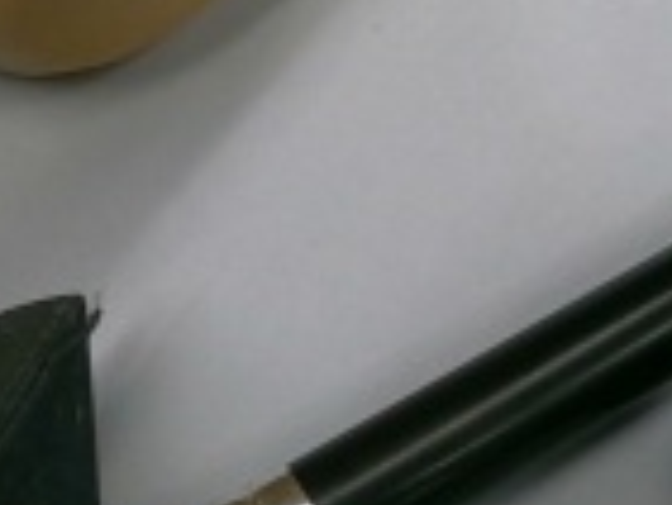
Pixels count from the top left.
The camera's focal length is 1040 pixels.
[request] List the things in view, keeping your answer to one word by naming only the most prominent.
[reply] Rod
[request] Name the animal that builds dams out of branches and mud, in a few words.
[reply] The beaver
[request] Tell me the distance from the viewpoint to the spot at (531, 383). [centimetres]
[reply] around 9.8 centimetres
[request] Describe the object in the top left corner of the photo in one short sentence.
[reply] It is a tan object with a smooth, rounded edge.
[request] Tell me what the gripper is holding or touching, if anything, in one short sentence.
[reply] The gripper doesn't appear to be holding or touching anything in view.
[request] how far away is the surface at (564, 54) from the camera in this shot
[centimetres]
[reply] around 12.4 centimetres
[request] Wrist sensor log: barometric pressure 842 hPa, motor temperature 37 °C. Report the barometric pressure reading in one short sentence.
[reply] The barometric pressure is 842 hPa.
